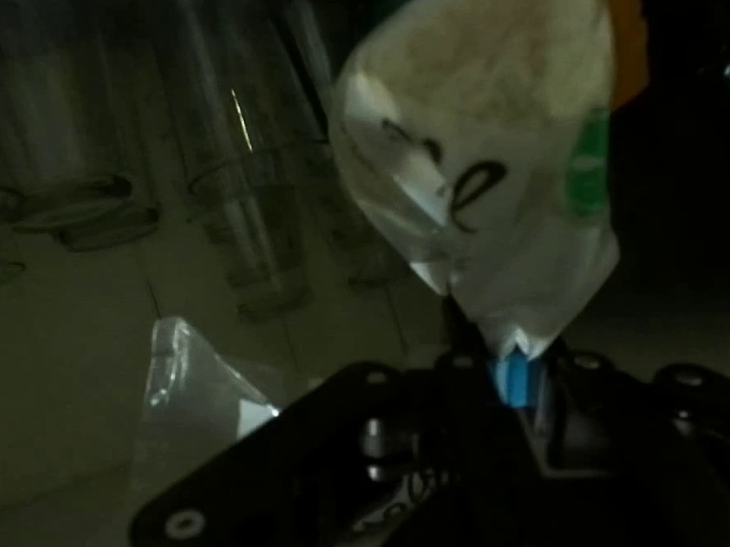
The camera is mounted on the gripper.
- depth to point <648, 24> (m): 0.263
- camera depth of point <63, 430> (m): 0.391
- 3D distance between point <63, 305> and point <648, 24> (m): 0.366
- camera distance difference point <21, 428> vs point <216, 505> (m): 0.299
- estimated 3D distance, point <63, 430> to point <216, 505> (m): 0.357
